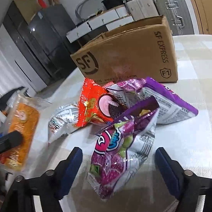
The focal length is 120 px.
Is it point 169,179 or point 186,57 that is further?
point 186,57

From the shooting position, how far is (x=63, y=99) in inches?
14.42

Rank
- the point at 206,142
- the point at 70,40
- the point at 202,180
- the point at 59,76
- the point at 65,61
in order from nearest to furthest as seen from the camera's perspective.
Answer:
1. the point at 202,180
2. the point at 206,142
3. the point at 70,40
4. the point at 65,61
5. the point at 59,76

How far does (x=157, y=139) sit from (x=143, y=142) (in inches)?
1.61

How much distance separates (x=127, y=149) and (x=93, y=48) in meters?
0.180

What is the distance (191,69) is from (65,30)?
2096 mm

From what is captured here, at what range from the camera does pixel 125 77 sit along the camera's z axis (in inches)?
8.59

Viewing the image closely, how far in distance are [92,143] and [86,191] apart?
0.074 metres

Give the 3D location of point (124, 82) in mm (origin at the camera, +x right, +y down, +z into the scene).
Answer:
(20, -26, 125)

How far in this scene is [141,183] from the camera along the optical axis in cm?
9.8

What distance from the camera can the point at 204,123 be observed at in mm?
104

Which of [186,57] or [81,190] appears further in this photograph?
[186,57]

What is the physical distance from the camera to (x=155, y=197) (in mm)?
81

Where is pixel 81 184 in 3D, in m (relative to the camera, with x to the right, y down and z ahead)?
(-0.036, 0.103, 0.130)

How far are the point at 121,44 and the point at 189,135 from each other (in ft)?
0.527

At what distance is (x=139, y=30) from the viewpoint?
137mm

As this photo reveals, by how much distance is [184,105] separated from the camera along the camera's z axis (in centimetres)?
10.6

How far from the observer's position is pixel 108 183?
87 mm

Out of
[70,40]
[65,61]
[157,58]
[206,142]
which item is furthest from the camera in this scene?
[65,61]

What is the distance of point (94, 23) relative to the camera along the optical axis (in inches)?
50.63

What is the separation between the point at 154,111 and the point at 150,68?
0.363ft

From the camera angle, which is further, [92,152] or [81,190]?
[92,152]

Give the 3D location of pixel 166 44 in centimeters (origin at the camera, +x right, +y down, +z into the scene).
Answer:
(8.1, -8.8, 13.3)
